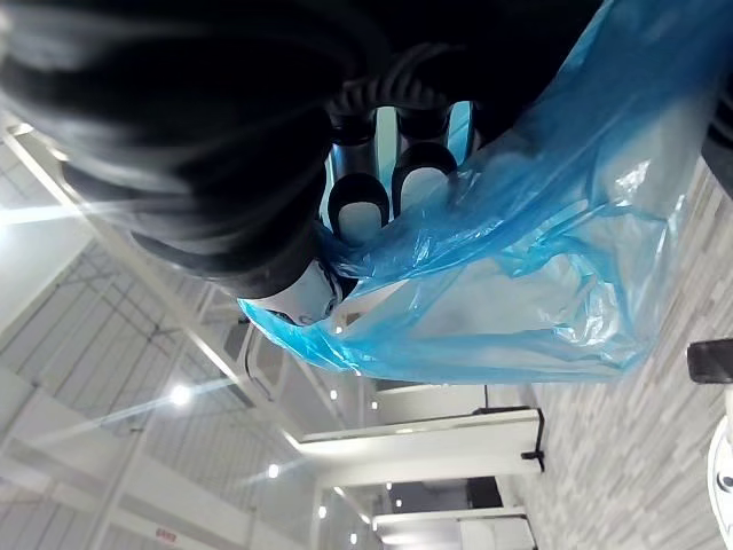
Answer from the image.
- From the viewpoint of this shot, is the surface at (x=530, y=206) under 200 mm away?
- Yes
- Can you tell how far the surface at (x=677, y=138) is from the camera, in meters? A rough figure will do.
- 0.09 m
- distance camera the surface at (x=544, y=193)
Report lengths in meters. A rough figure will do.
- 0.09 m
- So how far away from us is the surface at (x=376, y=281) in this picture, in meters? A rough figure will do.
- 0.10 m
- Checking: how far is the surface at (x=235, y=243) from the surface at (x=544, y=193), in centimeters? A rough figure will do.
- 8 cm
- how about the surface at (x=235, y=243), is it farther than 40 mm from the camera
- Yes
